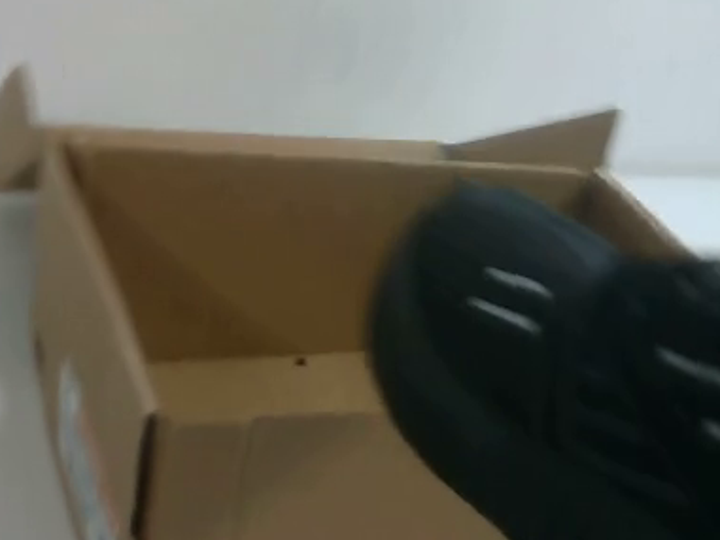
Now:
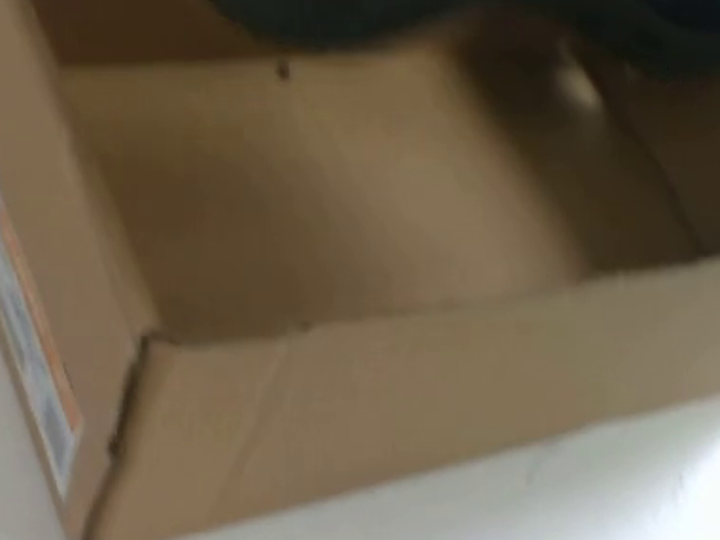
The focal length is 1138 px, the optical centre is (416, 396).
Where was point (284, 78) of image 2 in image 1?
[301, 364]
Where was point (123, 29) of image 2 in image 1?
[181, 329]
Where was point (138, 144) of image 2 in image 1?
[188, 405]
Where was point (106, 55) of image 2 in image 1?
[169, 350]
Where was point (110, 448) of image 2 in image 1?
[133, 528]
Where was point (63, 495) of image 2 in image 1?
out of view
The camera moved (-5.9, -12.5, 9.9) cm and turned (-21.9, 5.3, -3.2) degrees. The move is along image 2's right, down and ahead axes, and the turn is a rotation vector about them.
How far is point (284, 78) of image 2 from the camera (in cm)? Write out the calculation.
Match in image 1: (301, 364)
Lens distortion: small
Corrected for the turn = (301, 364) rotated by (21.9, -5.3, 3.2) degrees = (192, -114)
Disparity in y = -114 - 78 = -192 px
Pixels from centre = -114 - 396 = -510 px
Depth = (focal length * move down - pixels from centre * move ahead) / disparity = (1138 * (-12.5) - (-510) * 9.9) / (-192) = (-14225 - (-5049)) / (-192) = -9176 / (-192) = 47.8 cm
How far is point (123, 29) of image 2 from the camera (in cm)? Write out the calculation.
Match in image 1: (181, 329)
Lens distortion: small
Corrected for the turn = (181, 329) rotated by (21.9, -5.3, 3.2) degrees = (54, -168)
Disparity in y = -168 - 29 = -197 px
Pixels from centre = -168 - 396 = -564 px
Depth = (focal length * move down - pixels from centre * move ahead) / disparity = (1138 * (-12.5) - (-564) * 9.9) / (-197) = (-14225 - (-5583.6)) / (-197) = -8641.4 / (-197) = 43.9 cm
